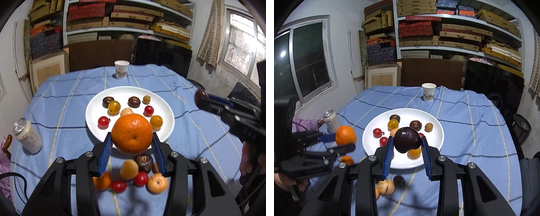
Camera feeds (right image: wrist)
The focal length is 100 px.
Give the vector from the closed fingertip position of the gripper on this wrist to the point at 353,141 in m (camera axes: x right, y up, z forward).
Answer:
(-0.098, -0.014, 0.031)

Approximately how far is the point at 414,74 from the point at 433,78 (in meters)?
0.268

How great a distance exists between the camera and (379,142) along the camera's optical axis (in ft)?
0.956

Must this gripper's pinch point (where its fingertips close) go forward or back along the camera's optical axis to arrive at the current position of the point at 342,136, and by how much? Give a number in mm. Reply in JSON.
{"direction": "forward", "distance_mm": 19}

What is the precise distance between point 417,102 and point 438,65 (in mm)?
908

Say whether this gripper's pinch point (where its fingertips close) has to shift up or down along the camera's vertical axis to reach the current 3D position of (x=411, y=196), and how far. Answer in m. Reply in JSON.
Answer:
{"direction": "down", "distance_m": 0.155}

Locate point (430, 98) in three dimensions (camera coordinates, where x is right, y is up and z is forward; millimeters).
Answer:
(119, 78, 514)

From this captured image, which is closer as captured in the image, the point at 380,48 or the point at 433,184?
the point at 433,184

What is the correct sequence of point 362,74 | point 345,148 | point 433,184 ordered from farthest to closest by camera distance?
point 362,74 → point 433,184 → point 345,148

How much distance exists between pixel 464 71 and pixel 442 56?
341mm

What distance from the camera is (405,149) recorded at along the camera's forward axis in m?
0.114

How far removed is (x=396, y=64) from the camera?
1.301 meters

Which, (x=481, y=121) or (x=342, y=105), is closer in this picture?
(x=481, y=121)

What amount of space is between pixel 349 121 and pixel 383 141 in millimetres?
249

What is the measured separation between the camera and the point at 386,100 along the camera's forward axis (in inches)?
22.47

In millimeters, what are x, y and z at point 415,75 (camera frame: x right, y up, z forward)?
(108, 507, 1324)

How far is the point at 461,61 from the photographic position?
3.478ft

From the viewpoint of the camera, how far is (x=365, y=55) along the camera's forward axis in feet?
4.765

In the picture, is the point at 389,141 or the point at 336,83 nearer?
the point at 389,141

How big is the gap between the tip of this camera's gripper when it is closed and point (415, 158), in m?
0.158

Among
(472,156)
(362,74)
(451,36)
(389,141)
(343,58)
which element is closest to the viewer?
(389,141)

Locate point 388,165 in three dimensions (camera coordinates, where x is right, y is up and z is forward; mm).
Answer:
(-17, -46, 81)

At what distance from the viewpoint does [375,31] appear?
3.931 ft

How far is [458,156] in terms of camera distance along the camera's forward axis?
0.830 ft

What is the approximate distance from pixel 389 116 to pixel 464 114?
331 millimetres

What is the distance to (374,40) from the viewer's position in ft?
4.283

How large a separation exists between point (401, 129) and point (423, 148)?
0.036 meters
